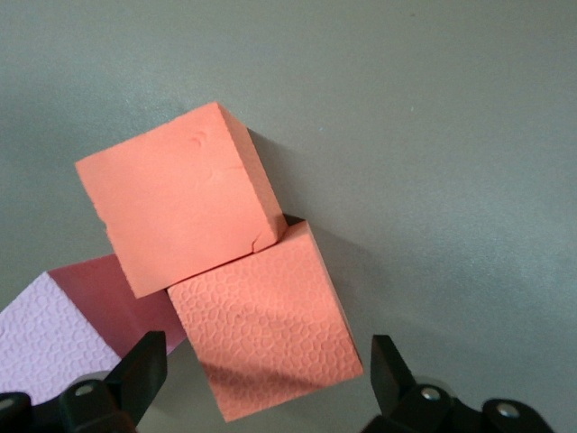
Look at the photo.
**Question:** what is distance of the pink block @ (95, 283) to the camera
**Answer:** That's 150 mm.

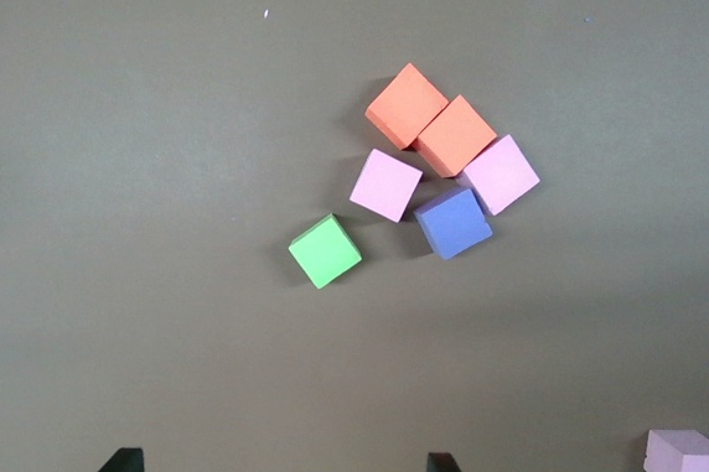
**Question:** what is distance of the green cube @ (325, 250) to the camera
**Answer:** That's 542 mm.

